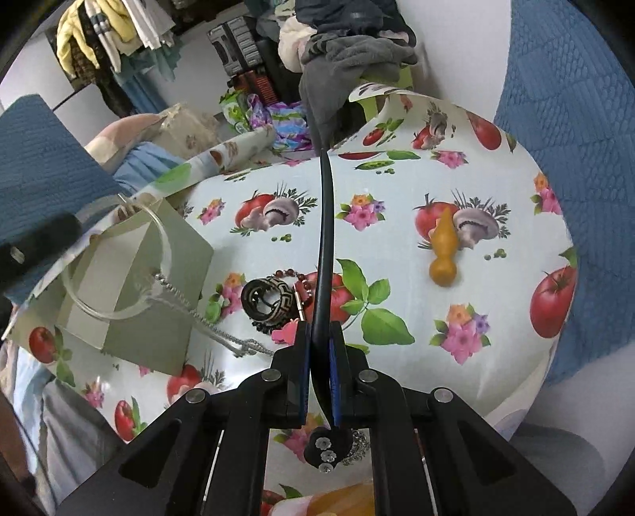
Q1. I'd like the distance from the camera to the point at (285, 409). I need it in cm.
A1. 6.7 cm

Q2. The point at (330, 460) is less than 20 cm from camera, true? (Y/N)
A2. Y

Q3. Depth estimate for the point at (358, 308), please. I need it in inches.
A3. 8.8 in

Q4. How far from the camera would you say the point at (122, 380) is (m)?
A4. 0.255 m

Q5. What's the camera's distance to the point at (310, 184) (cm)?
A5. 32.8 cm

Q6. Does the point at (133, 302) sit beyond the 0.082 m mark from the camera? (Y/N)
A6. Y

